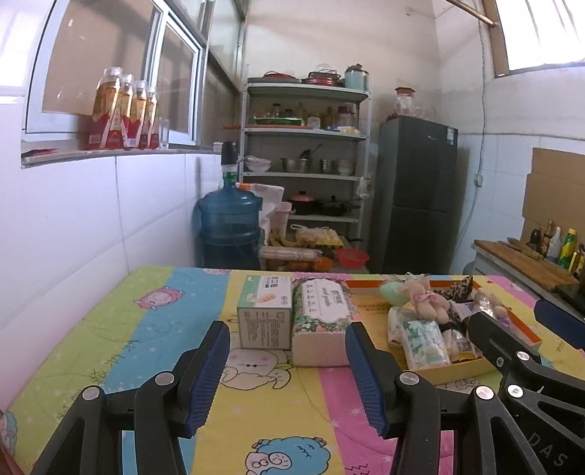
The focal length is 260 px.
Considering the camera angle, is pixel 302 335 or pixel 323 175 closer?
pixel 302 335

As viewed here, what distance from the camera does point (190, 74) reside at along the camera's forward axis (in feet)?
3.484

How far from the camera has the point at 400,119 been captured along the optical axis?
1.734 metres

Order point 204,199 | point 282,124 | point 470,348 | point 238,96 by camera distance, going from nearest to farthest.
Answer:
point 470,348, point 204,199, point 282,124, point 238,96

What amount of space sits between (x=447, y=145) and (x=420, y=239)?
806mm

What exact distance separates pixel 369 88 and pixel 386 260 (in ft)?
4.642

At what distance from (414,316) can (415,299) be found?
0.099ft

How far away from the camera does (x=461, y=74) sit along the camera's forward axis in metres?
1.724

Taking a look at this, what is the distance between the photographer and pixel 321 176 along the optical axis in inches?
82.09

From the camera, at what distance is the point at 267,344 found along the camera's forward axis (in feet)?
1.022

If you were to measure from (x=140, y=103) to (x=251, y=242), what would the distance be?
0.735 m

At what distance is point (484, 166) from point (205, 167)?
2002 mm

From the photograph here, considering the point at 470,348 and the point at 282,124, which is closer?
the point at 470,348

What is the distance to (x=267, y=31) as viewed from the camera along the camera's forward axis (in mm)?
1945

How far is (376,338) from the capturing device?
1.107ft

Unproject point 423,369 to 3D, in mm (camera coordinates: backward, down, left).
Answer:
(-233, 139, -143)

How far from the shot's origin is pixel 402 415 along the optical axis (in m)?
0.062

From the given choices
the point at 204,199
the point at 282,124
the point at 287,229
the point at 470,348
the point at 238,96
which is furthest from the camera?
the point at 238,96

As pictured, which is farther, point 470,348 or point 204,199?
point 204,199

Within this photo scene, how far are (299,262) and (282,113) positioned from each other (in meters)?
1.589

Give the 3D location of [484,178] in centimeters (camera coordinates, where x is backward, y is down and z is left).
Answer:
(-166.0, -50.4, -152.0)

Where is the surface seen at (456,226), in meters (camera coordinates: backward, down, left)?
(-2.054, -0.124, -1.477)

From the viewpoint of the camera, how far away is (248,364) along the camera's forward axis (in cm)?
28.6
